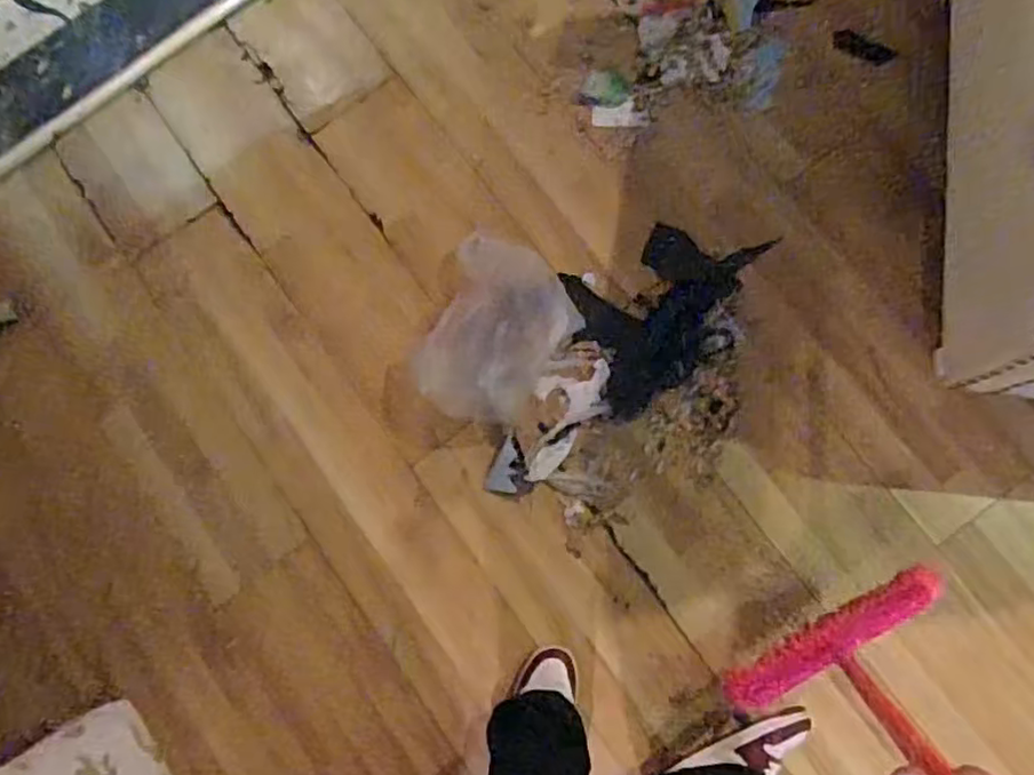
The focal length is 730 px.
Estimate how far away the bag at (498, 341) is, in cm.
125.1
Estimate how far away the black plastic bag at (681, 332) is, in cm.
125.3
